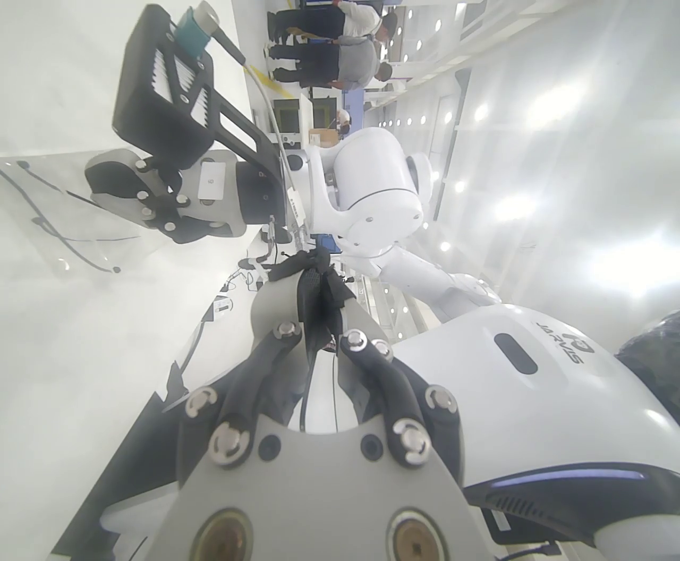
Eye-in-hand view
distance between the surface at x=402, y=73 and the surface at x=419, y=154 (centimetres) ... 691.1
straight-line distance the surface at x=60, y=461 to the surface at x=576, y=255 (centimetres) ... 512.4
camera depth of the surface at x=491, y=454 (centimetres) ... 28.8
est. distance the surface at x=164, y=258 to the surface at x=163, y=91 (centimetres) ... 25.9
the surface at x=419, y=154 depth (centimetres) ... 22.2
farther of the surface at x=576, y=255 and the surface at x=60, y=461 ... surface at x=576, y=255
